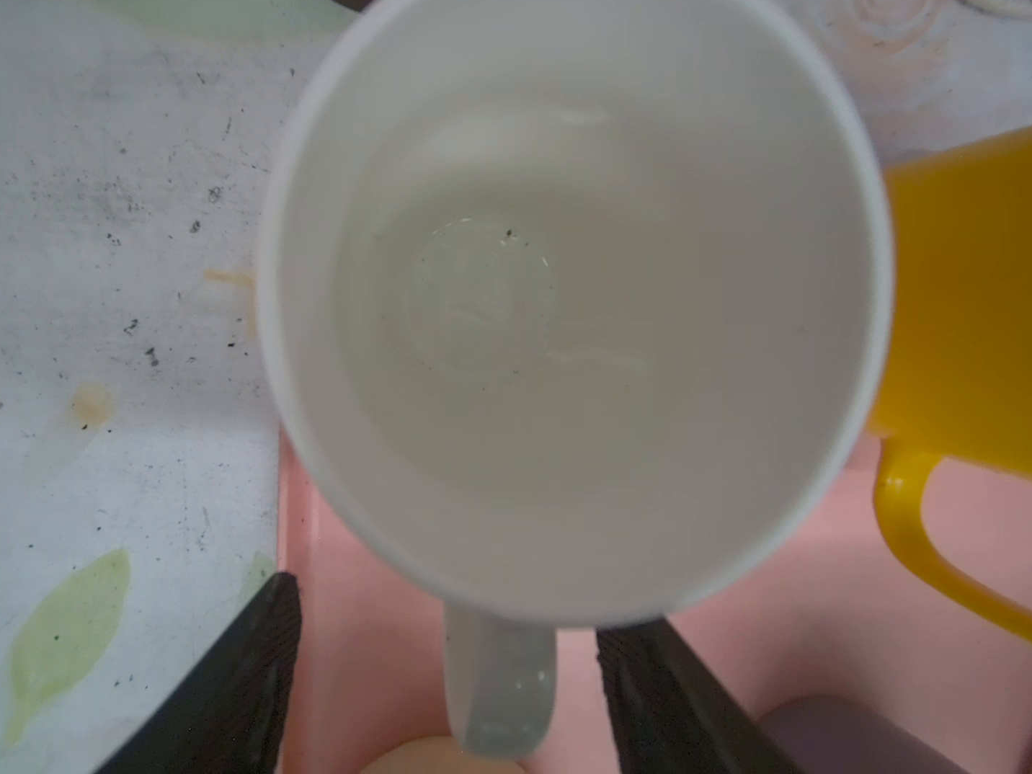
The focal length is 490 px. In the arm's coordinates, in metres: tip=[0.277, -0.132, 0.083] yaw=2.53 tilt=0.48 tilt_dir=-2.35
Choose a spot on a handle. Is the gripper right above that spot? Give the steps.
Handle: pixel (499, 688)
Spot straight below the gripper: (446, 607)
Offset right in the picture: about 0.006 m
Offset up in the picture: about 0.000 m
Picture right, in the arm's axes = (cos(yaw), sin(yaw)) = (cos(2.53), sin(2.53)) = (-0.819, 0.574)
Picture up, in the arm's axes = (-sin(yaw), cos(yaw)) = (-0.574, -0.819)
Move = offset right * picture right + offset up * picture up = 0.006 * (-0.819, 0.574) + 0.000 * (-0.574, -0.819) = (-0.005, 0.003) m
New position = tip + move = (0.277, -0.132) + (-0.005, 0.003) = (0.272, -0.129) m
Length of the move = sqrt((-0.005)^2 + 0.003^2) = 0.006 m
Lined up (within 0.02 m)? 0.006 < 0.02, so yes
